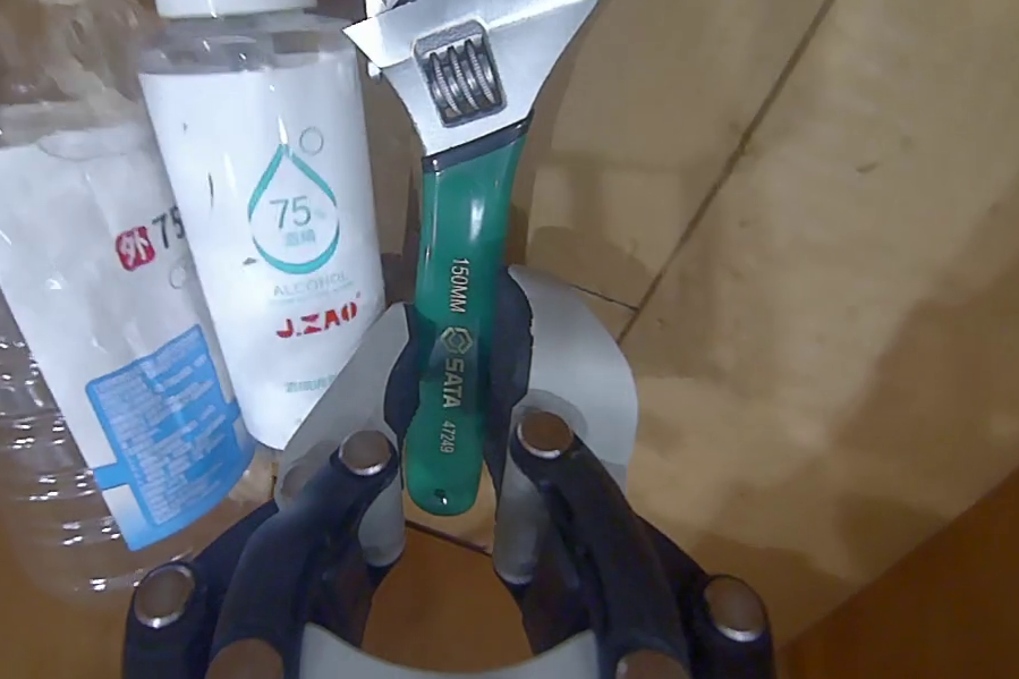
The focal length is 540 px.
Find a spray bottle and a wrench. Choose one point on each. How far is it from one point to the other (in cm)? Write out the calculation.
Spray bottle: pixel (260, 188), depth ≈ 9.8 cm
Wrench: pixel (484, 62), depth ≈ 9.6 cm
Offset in the image plane ≈ 4.6 cm
Depth offset = 9.8 − 9.6 = 0.2 cm
Total distance = √(offset in the image plane² + depth offset²) = √(4.6² + 0.2²) = 4.6 cm
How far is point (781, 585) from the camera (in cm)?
17.5
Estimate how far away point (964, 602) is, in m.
0.135
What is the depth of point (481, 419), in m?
0.127
